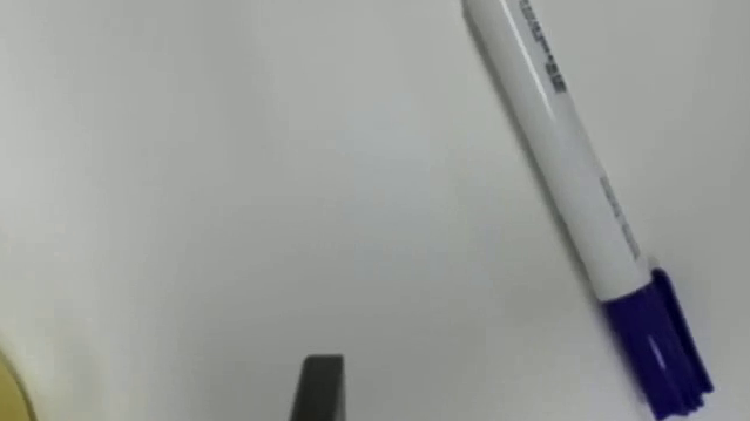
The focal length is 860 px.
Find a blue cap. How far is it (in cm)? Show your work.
Location: (644, 314)
Endpoints: (635, 291), (688, 412)
Apparent size = √((688 − 635)² + (412 − 291)²) = 132 px
Actual size ≈ 3.7 cm
Distance = focal length × actual size ÷ apparent size = 860 × 3.7 ÷ 132 = 24.1 cm
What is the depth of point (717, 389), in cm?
24.7
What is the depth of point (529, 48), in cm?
23.5
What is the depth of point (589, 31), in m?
0.23
